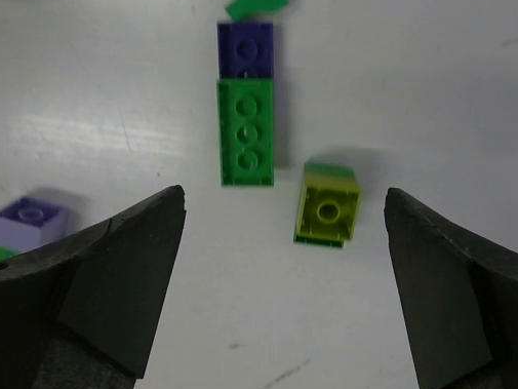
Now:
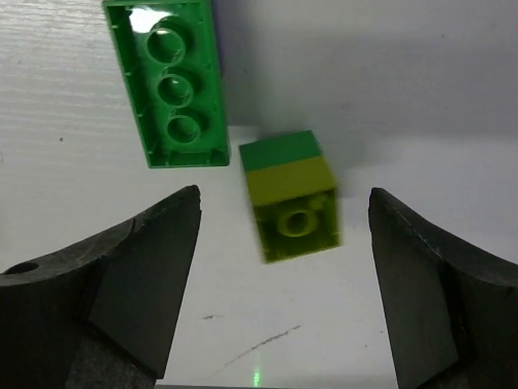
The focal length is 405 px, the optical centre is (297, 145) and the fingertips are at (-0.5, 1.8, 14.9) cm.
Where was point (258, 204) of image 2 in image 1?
[308, 186]
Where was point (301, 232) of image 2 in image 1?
[330, 219]
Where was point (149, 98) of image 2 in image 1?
[229, 140]
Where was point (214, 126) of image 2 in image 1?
[266, 160]
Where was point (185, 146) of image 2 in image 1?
[246, 172]
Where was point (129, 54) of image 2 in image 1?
[224, 111]
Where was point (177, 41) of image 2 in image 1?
[253, 105]
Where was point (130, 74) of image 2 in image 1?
[222, 123]
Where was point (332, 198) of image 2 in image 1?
[355, 202]
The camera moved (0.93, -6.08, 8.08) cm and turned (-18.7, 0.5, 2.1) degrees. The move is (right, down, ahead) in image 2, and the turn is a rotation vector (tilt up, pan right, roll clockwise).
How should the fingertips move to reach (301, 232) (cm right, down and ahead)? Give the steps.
In image 1: (330, 219)
Lens distortion: small
Corrected for the turn = (330, 219) rotated by (18.7, -0.5, -2.1) degrees = (326, 84)
Parallax in y = 84 - 232 = -148 px
Pixels from centre = 84 - 145 = -61 px
Depth = (focal length × move down - pixels from centre × move ahead) / parallax = (405 × (-6.08) - (-61) × 8.08) / (-148) = (-2462.4 - (-492.88)) / (-148) = -1969.52 / (-148) = 13.3 cm
Right of the camera = (x - centre x) × depth / focal length = (301 - 297) × 13.3 / 405 = 0.1 cm
Down from the camera = (y - centre y) × depth / focal length = (232 - 145) × 13.3 / 405 = 2.9 cm
From the fingertips = (right, down, depth) - fingertips = (0.1, 2.9, 13.3) - (-0.5, 1.8, 14.9) = (0.6, 1.1, -1.6) cm
Between the fingers? yes
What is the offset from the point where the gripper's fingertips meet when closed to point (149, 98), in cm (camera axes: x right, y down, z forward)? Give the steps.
In image 1: (229, 140)
Lens distortion: small
Corrected for the turn = (229, 140) rotated by (18.7, -0.5, -2.1) degrees = (219, 5)
Parallax in y = 5 - 98 = -93 px
Pixels from centre = 5 - 145 = -140 px
Depth = (focal length × move down - pixels from centre × move ahead) / parallax = (405 × (-6.08) - (-140) × 8.08) / (-93) = (-2462.4 - (-1131.2)) / (-93) = -1331.2 / (-93) = 14.3 cm
Right of the camera = (x - centre x) × depth / focal length = (149 - 297) × 14.3 / 405 = -5.2 cm
Down from the camera = (y - centre y) × depth / focal length = (98 - 145) × 14.3 / 405 = -1.7 cm
From the fingertips = (right, down, depth) - fingertips = (-5.2, -1.7, 14.3) - (-0.5, 1.8, 14.9) = (-4.7, -3.5, -0.6) cm
Between the fingers? no
